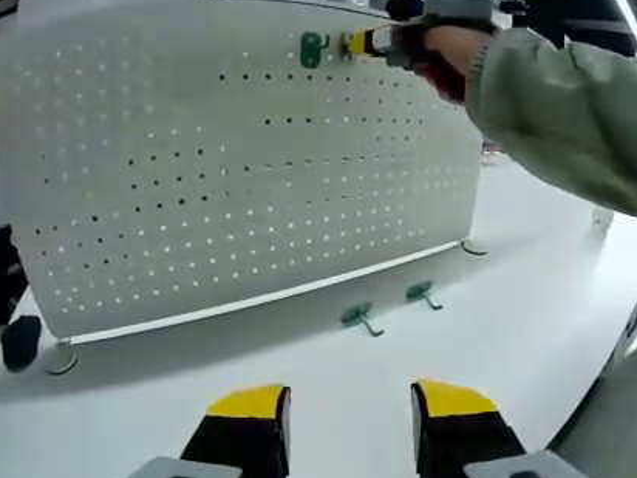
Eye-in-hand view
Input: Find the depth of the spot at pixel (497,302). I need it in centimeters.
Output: about 41.0 centimeters
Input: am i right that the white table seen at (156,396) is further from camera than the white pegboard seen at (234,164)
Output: nope
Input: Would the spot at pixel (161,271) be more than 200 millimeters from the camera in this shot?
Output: yep
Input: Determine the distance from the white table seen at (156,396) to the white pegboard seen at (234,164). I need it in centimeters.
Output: about 25.8 centimeters
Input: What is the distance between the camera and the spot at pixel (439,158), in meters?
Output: about 0.484 meters
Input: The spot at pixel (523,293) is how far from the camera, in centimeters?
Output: about 42.5 centimeters
